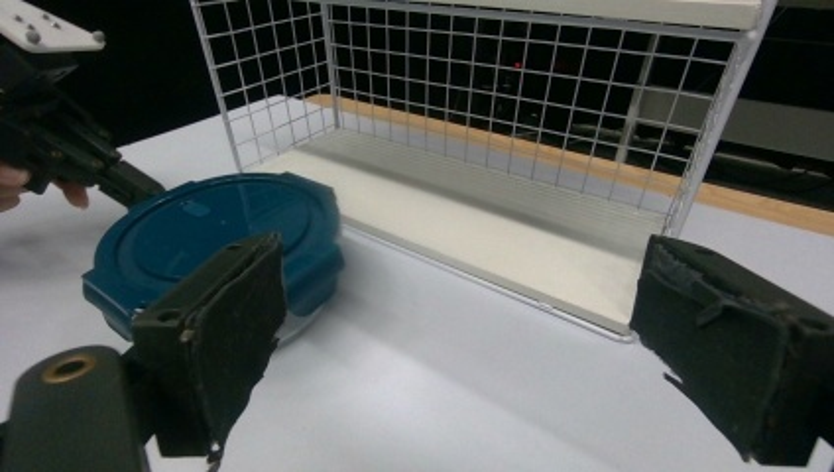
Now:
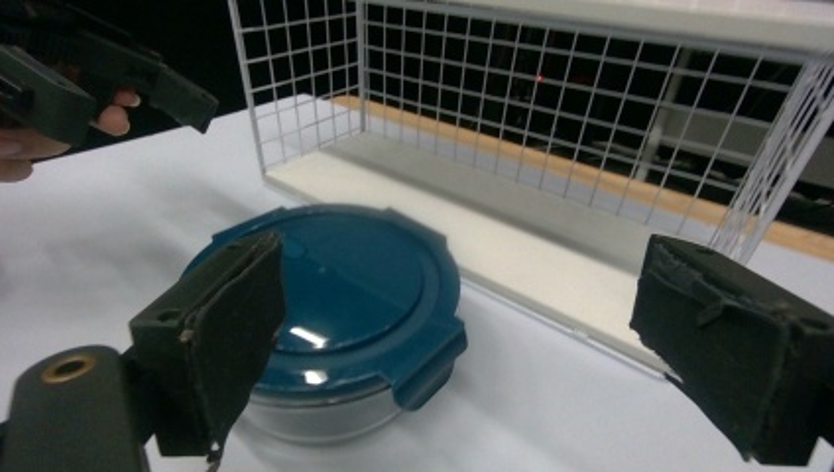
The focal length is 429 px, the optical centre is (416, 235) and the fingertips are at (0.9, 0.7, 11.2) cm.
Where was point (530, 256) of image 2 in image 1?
[497, 237]
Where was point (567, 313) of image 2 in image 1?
[534, 288]
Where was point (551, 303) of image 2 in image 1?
[519, 280]
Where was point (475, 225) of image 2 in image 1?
[446, 210]
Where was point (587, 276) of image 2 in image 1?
[552, 252]
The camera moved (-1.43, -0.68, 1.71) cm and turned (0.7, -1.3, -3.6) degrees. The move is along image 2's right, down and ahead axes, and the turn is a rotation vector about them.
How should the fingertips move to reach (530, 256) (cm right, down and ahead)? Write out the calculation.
Match in image 1: (497, 237)
Lens distortion: small
Without the rotation = (497, 237) rotated by (-0.7, 1.3, 3.6) degrees = (507, 248)
Shift in x = 507 − 530 = -23 px
Pixels from centre = 507 − 416 = 91 px
Depth = (focal length × move right − pixels from centre × move ahead) / shift = (429 × (-1.43) − 91 × 1.71) / (-23) = (-613.47 − 155.61) / (-23) = -769.08 / (-23) = 33.4 cm
Right of the camera = (x − centre x) × depth / focal length = (530 − 416) × 33.4 / 429 = 8.9 cm
Down from the camera = (y − centre y) × depth / focal length = (256 − 235) × 33.4 / 429 = 1.6 cm
From the fingertips = (right, down, depth) − fingertips = (8.9, 1.6, 33.4) − (0.9, 0.7, 11.2) = (8.0, 0.9, 22.2) cm
Would closing now pinch that exact spot? no
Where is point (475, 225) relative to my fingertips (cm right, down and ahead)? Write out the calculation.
Match in image 1: (446, 210)
Lens distortion: small
Without the rotation = (446, 210) rotated by (-0.7, 1.3, 3.6) degrees = (457, 217)
Shift in x = 457 − 475 = -18 px
Pixels from centre = 457 − 416 = 41 px
Depth = (focal length × move right − pixels from centre × move ahead) / shift = (429 × (-1.43) − 41 × 1.71) / (-18) = (-613.47 − 70.11) / (-18) = -683.58 / (-18) = 38.0 cm
Right of the camera = (x − centre x) × depth / focal length = (475 − 416) × 38.0 / 429 = 5.2 cm
Down from the camera = (y − centre y) × depth / focal length = (225 − 235) × 38.0 / 429 = -0.9 cm
From the fingertips = (right, down, depth) − fingertips = (5.2, -0.9, 38.0) − (0.9, 0.7, 11.2) = (4.3, -1.6, 26.8) cm
Would closing now pinch that exact spot? no
